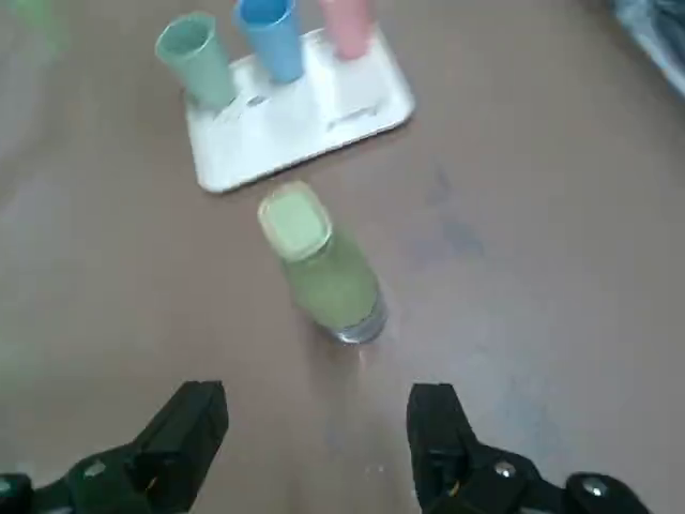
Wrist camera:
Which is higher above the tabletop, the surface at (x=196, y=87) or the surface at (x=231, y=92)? The surface at (x=196, y=87)
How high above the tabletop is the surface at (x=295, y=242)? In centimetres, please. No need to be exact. 23 cm
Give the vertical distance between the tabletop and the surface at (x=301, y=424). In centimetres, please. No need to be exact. 0 cm
